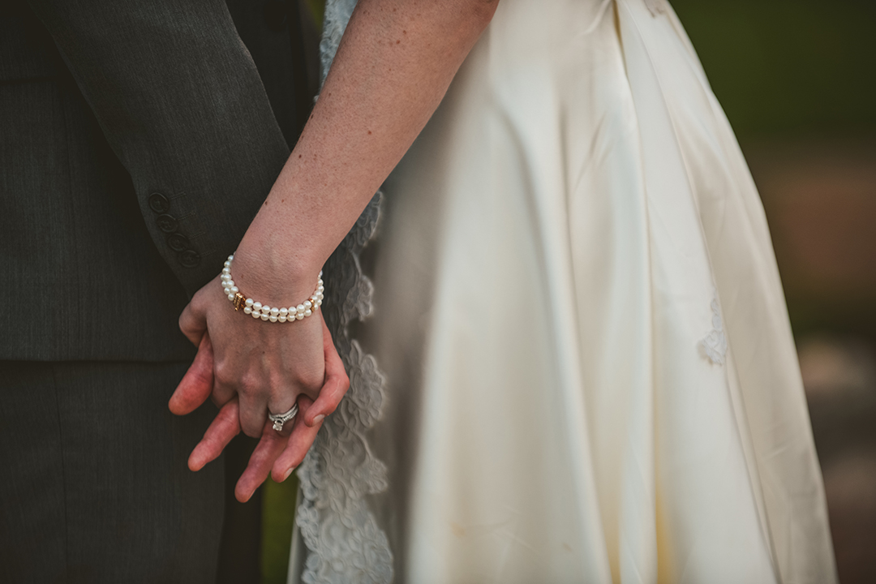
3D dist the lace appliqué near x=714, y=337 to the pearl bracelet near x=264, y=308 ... 302 millimetres.
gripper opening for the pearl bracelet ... 59 millimetres.
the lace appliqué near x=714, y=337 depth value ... 417 millimetres.
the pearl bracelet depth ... 372 millimetres.
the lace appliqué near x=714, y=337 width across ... 18 millimetres.
